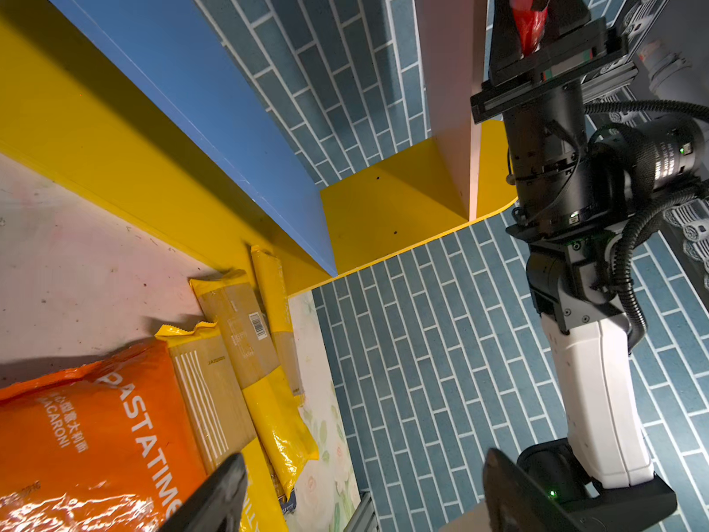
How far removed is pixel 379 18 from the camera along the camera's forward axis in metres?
0.518

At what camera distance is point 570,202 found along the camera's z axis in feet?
0.797

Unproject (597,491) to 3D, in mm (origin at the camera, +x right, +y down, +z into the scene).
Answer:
(253, 218, 285)

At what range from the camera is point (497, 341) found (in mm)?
714

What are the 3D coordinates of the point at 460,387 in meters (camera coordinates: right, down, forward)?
(0.264, 0.284, 0.714)

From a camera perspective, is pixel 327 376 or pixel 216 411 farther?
pixel 327 376

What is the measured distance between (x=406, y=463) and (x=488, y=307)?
16.41 inches

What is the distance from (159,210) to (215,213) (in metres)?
0.112

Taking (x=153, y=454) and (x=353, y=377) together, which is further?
(x=353, y=377)

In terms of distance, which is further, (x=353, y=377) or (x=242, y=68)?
(x=353, y=377)

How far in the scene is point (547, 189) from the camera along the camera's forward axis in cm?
24.9

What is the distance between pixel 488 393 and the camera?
692mm

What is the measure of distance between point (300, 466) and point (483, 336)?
525 mm

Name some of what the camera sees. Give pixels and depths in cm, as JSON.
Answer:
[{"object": "orange bag", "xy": [63, 438], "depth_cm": 19.2}]

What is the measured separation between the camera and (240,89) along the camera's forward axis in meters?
0.425

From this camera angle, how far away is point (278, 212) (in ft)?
1.323

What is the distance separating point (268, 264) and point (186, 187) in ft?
0.557

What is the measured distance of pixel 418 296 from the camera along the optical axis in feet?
2.635
